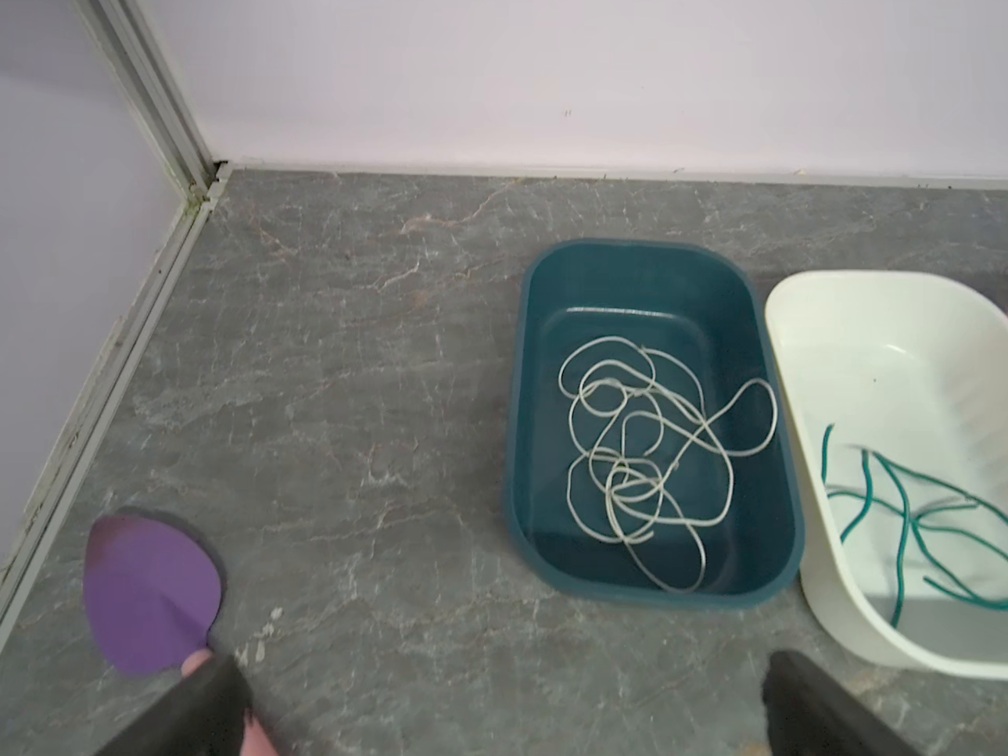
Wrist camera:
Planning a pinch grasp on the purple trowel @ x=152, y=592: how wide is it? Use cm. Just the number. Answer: 8.3
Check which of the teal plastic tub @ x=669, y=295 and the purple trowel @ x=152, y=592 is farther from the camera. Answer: teal plastic tub
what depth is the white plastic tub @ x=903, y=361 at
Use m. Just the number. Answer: 0.410
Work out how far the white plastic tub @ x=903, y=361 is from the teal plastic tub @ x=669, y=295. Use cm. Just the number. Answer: 18.5
